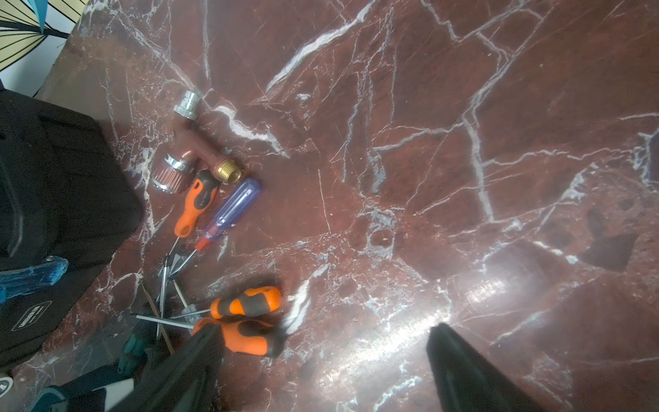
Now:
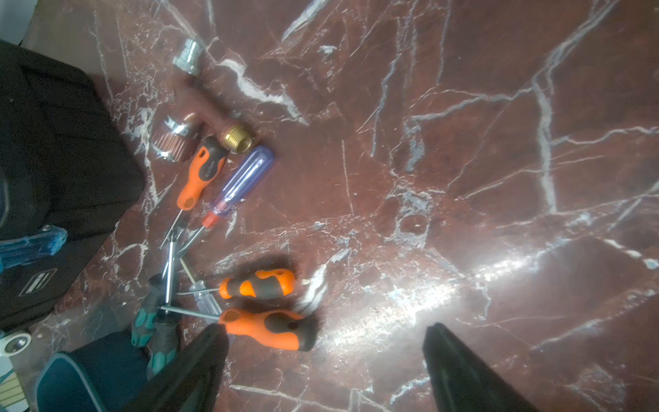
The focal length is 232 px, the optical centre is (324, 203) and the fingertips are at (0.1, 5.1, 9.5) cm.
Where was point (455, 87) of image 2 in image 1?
[405, 123]
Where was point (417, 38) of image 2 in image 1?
[373, 87]
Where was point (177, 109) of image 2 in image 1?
[176, 147]
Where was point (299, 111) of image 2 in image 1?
[282, 146]
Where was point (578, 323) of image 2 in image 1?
[525, 317]
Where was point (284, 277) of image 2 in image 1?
[271, 294]
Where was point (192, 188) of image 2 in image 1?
[188, 217]
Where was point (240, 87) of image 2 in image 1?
[231, 128]
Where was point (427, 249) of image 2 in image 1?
[395, 260]
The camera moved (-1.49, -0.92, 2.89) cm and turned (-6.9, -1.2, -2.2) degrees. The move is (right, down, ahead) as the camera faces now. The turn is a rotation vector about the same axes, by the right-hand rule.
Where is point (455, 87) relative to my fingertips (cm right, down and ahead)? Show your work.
In image 1: (405, 123)
Lens distortion: small
Without the rotation = (405, 123) rotated by (6.9, 1.2, 2.2) degrees = (419, 93)
Shift in x = 419 - 455 = -36 px
Pixels from centre = 419 - 324 = 95 px
Depth = (focal length · move right - pixels from centre · move ahead) / shift = (232 · (-1.49) - 95 · 2.89) / (-36) = (-345.68 - 274.55) / (-36) = -620.23 / (-36) = 17.2 cm
Right of the camera ≈ 9.8 cm
Down from the camera ≈ -8.1 cm
From the fingertips = (right, down, depth) - fingertips = (9.8, -8.1, 17.2) - (0.1, 5.1, 9.5) = (9.7, -13.2, 7.7) cm
Between the fingers? no
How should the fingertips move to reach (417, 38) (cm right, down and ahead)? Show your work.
In image 1: (373, 87)
Lens distortion: small
Without the rotation = (373, 87) rotated by (6.9, 1.2, 2.2) degrees = (387, 51)
Shift in x = 387 - 417 = -30 px
Pixels from centre = 387 - 324 = 63 px
Depth = (focal length · move right - pixels from centre · move ahead) / shift = (232 · (-1.49) - 63 · 2.89) / (-30) = (-345.68 - 182.07) / (-30) = -527.75 / (-30) = 17.6 cm
Right of the camera ≈ 7.1 cm
Down from the camera ≈ -11.7 cm
From the fingertips = (right, down, depth) - fingertips = (7.1, -11.7, 17.6) - (0.1, 5.1, 9.5) = (7.0, -16.8, 8.1) cm
Between the fingers? no
